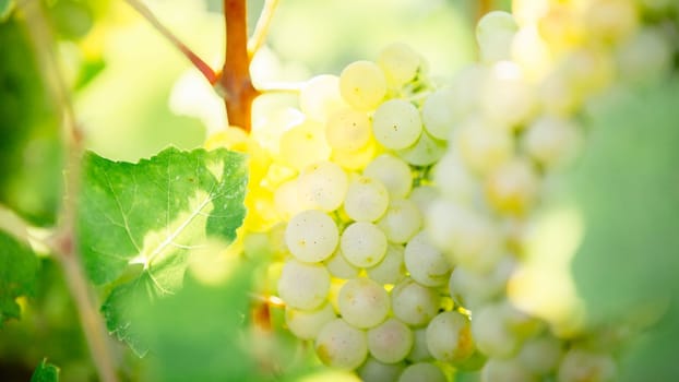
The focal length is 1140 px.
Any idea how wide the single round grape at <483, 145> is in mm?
Roughly 14 mm.
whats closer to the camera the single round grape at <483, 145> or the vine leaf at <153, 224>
The single round grape.
